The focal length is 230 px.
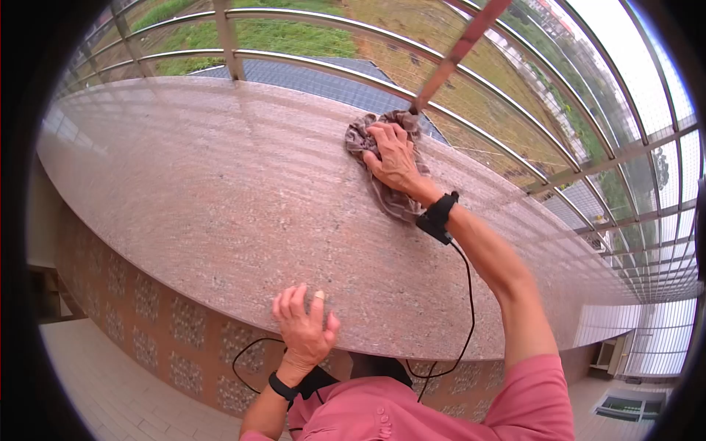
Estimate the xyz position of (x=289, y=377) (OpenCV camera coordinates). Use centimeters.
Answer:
(-13.4, 24.6, 30.2)

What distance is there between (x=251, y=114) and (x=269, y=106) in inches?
1.65

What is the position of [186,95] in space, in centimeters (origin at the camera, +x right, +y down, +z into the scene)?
(-43.9, -32.4, 33.2)

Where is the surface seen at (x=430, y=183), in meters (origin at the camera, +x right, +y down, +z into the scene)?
(0.100, -0.078, 0.359)

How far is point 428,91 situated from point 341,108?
184 millimetres

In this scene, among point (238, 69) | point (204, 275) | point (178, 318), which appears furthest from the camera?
point (178, 318)

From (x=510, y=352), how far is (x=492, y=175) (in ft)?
1.48

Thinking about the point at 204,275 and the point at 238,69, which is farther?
the point at 238,69

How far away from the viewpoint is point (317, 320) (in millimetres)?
314

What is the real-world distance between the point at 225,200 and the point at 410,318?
15.72 inches

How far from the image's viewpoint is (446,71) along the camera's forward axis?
0.29 metres

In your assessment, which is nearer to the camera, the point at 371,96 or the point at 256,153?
the point at 256,153

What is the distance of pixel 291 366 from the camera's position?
1.022 feet

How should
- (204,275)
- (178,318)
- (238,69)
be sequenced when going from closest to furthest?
(204,275) → (238,69) → (178,318)

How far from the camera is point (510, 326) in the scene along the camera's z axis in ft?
0.70

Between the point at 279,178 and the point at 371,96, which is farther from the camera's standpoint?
the point at 371,96

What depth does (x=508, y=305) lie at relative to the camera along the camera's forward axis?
23.6cm

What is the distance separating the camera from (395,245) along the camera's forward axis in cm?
40.5

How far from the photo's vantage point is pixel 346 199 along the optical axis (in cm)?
39.5

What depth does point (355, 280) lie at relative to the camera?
377 millimetres

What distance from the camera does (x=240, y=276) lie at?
12.93 inches

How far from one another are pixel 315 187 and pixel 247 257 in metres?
0.17

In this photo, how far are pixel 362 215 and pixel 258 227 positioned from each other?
7.20 inches
